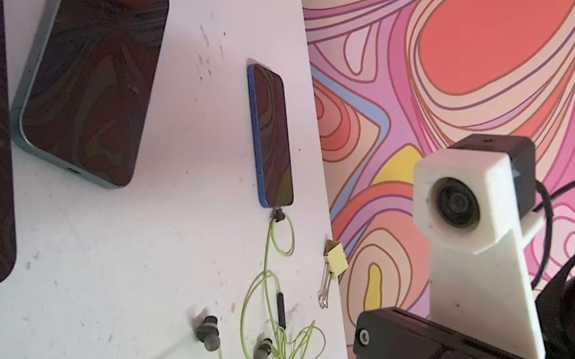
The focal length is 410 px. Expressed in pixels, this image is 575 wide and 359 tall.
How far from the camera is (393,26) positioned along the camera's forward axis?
66.2 cm

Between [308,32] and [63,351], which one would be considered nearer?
[63,351]

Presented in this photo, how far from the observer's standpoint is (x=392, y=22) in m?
0.663

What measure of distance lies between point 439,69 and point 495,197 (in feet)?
1.858

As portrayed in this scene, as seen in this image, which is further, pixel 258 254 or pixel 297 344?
pixel 297 344

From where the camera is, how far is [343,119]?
27.84 inches

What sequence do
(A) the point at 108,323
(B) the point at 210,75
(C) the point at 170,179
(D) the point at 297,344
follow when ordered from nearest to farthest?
(A) the point at 108,323 < (C) the point at 170,179 < (B) the point at 210,75 < (D) the point at 297,344

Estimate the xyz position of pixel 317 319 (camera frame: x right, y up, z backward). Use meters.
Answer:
(0.046, -0.177, -0.564)

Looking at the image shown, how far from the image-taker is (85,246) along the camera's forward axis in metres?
0.250

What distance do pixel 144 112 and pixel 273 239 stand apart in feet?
0.701

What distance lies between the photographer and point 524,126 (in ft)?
1.948

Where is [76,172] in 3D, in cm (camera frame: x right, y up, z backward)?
(-11.1, 0.4, -24.9)

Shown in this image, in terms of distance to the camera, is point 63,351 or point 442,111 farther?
point 442,111

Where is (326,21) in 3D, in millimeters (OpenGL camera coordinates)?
(73, 256, -707)

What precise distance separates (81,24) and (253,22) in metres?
0.256

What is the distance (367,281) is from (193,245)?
447mm

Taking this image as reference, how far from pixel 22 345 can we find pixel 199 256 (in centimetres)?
13.8

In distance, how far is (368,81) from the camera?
2.249 ft

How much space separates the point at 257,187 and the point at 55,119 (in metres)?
0.229

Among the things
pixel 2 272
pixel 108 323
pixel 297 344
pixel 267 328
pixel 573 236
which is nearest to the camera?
pixel 2 272

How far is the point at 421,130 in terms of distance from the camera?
656mm

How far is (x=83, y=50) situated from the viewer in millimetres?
255

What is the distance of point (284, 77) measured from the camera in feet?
1.814
